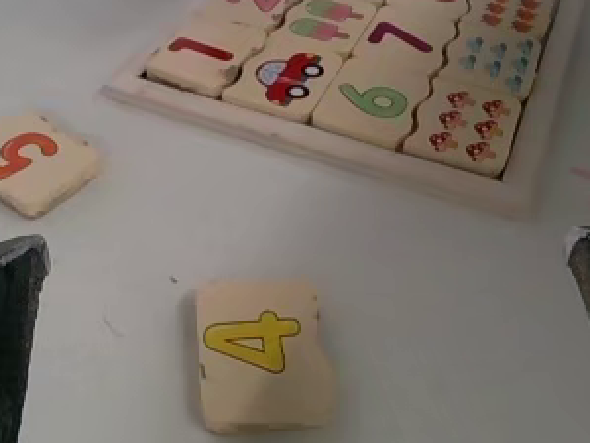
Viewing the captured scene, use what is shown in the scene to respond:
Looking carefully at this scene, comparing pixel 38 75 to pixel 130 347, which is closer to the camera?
pixel 130 347

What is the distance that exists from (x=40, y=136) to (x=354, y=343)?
0.107 meters

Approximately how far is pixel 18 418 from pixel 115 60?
18.0cm

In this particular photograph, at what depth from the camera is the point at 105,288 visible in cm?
18.3

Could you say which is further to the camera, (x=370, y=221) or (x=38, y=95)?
(x=38, y=95)

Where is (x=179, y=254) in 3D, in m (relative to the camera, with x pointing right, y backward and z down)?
(-0.029, -0.192, 0.008)

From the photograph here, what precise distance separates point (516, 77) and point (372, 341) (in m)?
0.114

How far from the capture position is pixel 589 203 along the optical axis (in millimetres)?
215

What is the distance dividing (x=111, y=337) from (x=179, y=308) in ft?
0.057

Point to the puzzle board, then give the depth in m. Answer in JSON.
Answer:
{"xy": [358, 154], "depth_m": 0.220}

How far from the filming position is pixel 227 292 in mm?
180

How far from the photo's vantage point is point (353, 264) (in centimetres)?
19.4

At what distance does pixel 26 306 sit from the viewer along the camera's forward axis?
0.304 feet

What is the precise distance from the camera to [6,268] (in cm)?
8.6

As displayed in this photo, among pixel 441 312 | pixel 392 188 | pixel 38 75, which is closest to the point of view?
pixel 441 312

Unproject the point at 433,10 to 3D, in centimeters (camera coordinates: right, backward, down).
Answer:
(4.9, -27.3, -7.4)

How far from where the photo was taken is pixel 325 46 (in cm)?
25.4

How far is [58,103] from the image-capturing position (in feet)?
0.761
